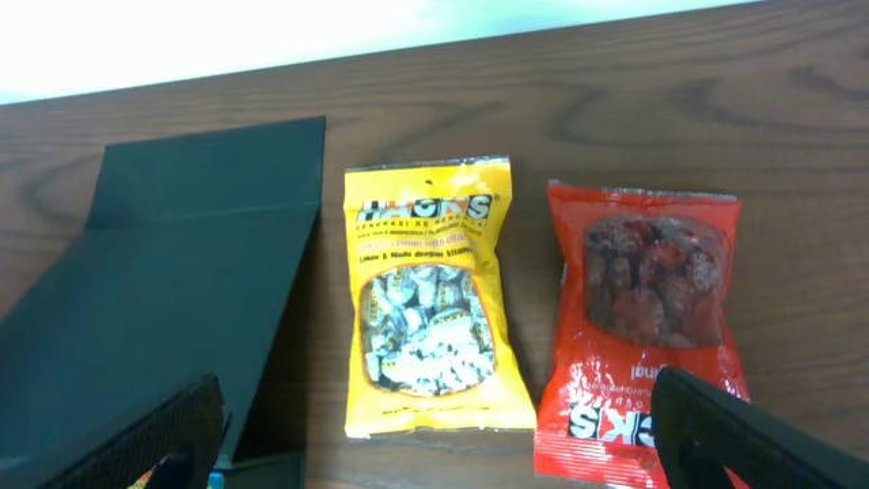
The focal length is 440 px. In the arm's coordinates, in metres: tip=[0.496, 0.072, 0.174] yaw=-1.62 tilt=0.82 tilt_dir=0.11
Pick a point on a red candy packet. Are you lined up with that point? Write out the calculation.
Red candy packet: pixel (646, 242)
Spot straight below the gripper: (480, 413)
Offset right in the picture ~ 0.099 m
Offset up in the picture ~ 0.091 m
Picture right, in the arm's axes = (cos(yaw), sin(yaw)) = (cos(-1.62), sin(-1.62)) = (-0.049, -0.999)
Picture up, in the arm's axes = (-sin(yaw), cos(yaw)) = (0.999, -0.049)
Move = offset right * picture right + offset up * picture up = 0.099 * (-0.049, -0.999) + 0.091 * (0.999, -0.049) = (0.086, -0.103) m
Goal = tip + move = (0.496, 0.072) + (0.086, -0.103) = (0.582, -0.031) m
Length of the move = sqrt(0.086**2 + (-0.103)**2) = 0.134 m
Lined up (within 0.02 m)? 0.134 >= 0.02, so no
